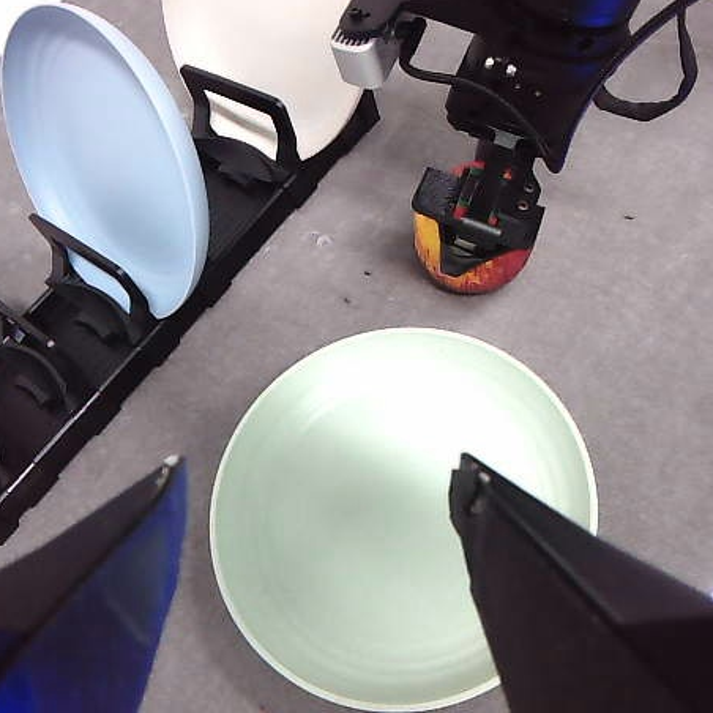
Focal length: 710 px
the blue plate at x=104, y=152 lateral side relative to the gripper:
Left.
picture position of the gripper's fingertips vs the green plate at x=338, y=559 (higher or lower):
Higher.
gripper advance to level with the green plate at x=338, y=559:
20.5 cm.
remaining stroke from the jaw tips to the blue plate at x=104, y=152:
37.2 cm.
